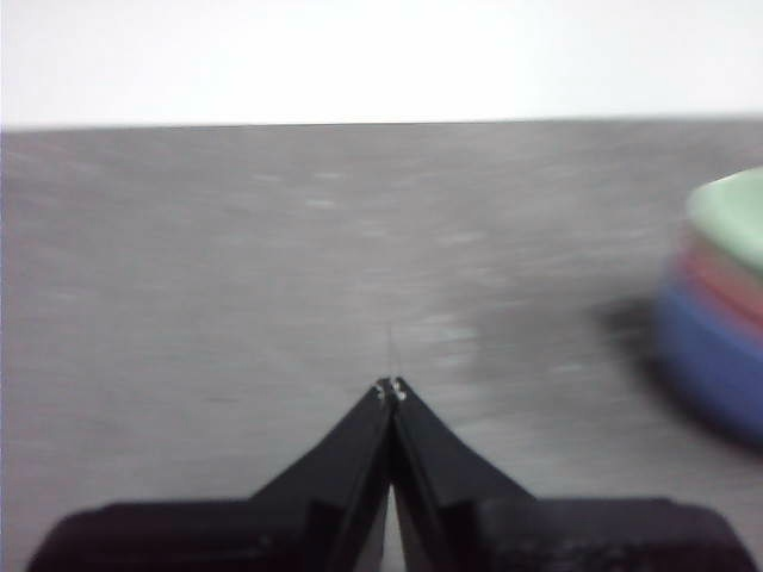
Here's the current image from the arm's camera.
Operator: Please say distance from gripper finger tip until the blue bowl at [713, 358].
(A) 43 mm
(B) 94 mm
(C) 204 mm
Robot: C
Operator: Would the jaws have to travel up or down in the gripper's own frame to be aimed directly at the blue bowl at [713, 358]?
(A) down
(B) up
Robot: A
